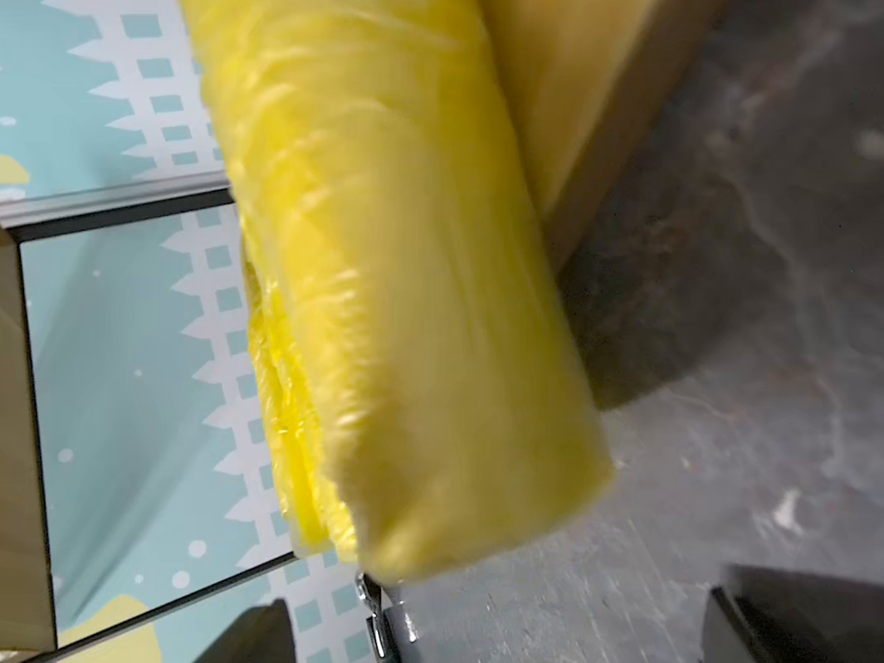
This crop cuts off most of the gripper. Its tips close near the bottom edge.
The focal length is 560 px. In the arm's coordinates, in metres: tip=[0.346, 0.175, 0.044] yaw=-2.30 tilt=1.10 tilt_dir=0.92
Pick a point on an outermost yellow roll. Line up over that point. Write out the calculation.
Outermost yellow roll: at (433, 432)
Where the gripper would land: (672, 557)
Error right in the image: about -0.010 m
Error up in the image: about 0.040 m
Image right, in the arm's axes = (cos(yaw), sin(yaw)) = (cos(-2.30), sin(-2.30)) = (-0.666, -0.746)
Image up, in the arm's axes = (-sin(yaw), cos(yaw)) = (0.746, -0.666)
Move = error right * image right + error up * image up = -0.010 * (-0.666, -0.746) + 0.040 * (0.746, -0.666) = (0.037, -0.019) m
Target = tip + move = (0.346, 0.175) + (0.037, -0.019) = (0.383, 0.156) m
Length of the move = sqrt(0.037^2 + (-0.019)^2) = 0.042 m
Lined up before moving (within 0.02 m)? 0.042 >= 0.02, so no
